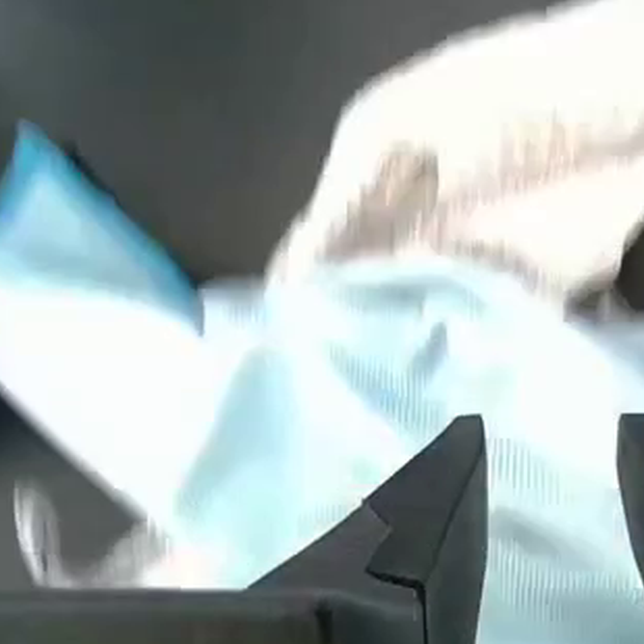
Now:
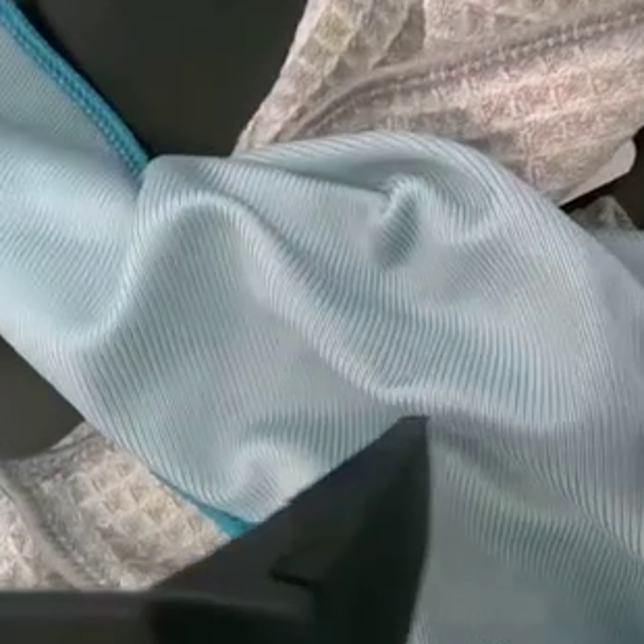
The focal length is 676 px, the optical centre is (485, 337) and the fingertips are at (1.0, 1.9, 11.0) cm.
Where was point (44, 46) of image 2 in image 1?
[91, 192]
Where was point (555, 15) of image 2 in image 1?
[550, 158]
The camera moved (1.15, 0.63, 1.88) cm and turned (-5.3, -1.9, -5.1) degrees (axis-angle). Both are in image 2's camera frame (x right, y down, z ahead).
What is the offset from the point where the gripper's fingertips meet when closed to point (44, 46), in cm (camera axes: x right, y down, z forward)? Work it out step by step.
Same point in image 1: (91, 192)
Lens distortion: small
Without the rotation = (91, 192) rotated by (5.3, 1.9, 5.1) degrees = (128, 94)
Parallax in x = 128 - 44 = 84 px
Pixels from centre = 128 - 485 = -357 px
Depth = (focal length * move right - pixels from centre * move ahead) / parallax = (676 * 1.15 - (-357) * 1.88) / 84 = (777.4 - (-671.16)) / 84 = 1448.56 / 84 = 17.2 cm
Right of the camera: about -11.4 cm
Down from the camera: about -7.6 cm
Offset = (right, down, depth) - fingertips = (-11.4, -7.6, 17.2) - (1.0, 1.9, 11.0) = (-12.4, -9.5, 6.2) cm
Would the fingertips close on that exact spot? no
